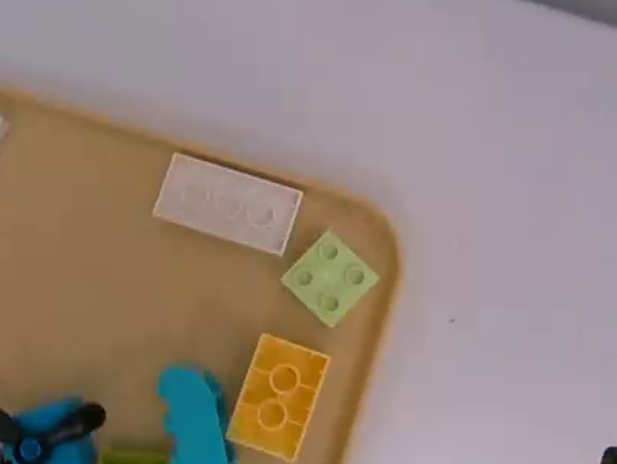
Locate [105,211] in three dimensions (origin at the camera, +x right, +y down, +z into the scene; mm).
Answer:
(-100, -10, 292)

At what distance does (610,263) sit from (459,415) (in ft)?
0.34

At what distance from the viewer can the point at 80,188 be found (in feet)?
0.97

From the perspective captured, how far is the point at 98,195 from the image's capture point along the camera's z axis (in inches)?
11.56

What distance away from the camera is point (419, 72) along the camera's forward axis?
1.018 ft

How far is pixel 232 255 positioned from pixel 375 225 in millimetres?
70

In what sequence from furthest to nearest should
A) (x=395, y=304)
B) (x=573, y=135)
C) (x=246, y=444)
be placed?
(x=573, y=135)
(x=395, y=304)
(x=246, y=444)

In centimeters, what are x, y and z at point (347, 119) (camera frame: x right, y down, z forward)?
(1.9, -5.6, 30.5)

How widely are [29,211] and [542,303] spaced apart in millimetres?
254

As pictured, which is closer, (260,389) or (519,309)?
(260,389)

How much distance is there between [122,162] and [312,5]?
5.00 inches

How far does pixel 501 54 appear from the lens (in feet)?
1.02

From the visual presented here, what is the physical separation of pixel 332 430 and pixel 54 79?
0.737 feet

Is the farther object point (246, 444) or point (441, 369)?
point (441, 369)

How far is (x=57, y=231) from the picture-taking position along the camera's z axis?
290mm

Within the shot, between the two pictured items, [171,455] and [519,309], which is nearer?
[171,455]

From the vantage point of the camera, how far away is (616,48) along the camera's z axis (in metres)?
0.31

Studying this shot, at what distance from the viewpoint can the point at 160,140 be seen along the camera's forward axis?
29.4cm

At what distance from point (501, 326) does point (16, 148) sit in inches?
10.01

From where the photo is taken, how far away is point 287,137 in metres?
0.30

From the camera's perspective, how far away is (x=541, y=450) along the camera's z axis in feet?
0.90

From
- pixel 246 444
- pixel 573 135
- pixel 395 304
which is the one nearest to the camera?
pixel 246 444

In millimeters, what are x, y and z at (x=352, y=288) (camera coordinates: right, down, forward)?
(19, 25, 268)
